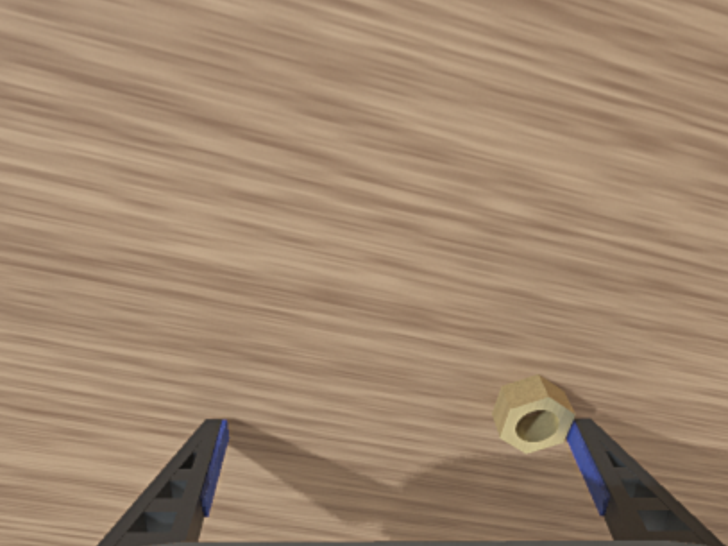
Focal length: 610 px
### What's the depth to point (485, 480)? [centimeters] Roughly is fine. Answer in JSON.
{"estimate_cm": 17}

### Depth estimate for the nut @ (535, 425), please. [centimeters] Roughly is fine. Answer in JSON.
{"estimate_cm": 15}

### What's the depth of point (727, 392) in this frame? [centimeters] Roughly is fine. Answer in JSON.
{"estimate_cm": 15}

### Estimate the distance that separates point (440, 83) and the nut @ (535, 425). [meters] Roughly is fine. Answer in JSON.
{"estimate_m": 0.09}

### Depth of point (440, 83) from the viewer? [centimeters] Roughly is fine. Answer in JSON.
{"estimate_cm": 11}

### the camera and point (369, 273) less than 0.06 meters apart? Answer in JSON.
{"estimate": false}

